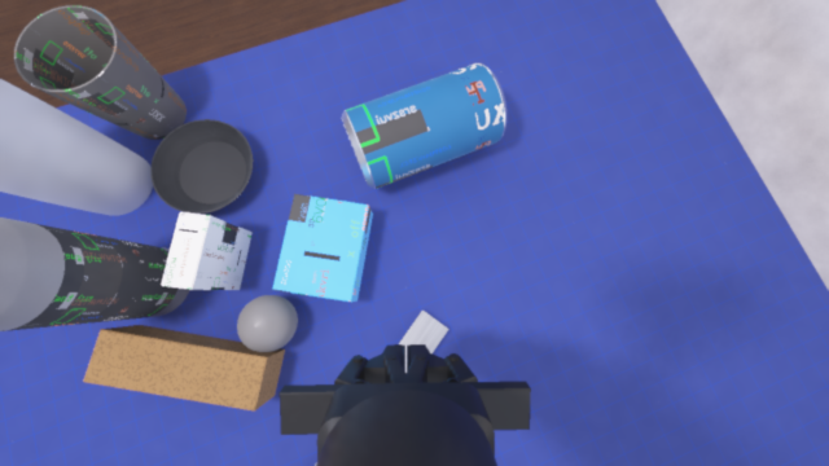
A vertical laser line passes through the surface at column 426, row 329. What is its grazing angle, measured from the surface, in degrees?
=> 90
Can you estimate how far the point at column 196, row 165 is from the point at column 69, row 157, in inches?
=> 3
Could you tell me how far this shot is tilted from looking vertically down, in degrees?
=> 11
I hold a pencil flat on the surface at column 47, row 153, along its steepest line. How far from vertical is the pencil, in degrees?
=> 1
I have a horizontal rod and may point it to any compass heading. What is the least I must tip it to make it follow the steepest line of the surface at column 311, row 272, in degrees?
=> 0
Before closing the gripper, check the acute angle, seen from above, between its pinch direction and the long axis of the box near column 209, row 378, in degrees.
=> 10
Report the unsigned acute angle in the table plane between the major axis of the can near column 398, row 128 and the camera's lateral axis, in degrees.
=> 22
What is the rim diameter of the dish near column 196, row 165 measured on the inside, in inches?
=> 3
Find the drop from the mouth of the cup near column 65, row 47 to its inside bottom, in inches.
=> 3
